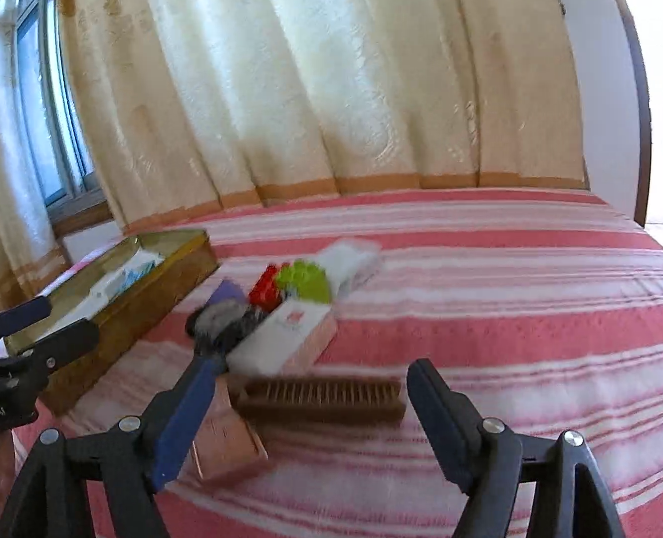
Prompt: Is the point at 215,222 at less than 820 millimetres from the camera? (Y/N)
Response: Y

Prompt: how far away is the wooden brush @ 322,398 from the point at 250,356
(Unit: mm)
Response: 61 millimetres

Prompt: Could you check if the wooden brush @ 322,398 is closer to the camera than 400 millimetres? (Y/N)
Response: Y

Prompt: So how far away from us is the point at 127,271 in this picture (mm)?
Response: 408 millimetres

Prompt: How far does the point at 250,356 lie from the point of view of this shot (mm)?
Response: 195 millimetres

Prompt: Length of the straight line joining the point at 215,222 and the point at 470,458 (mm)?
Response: 593 millimetres

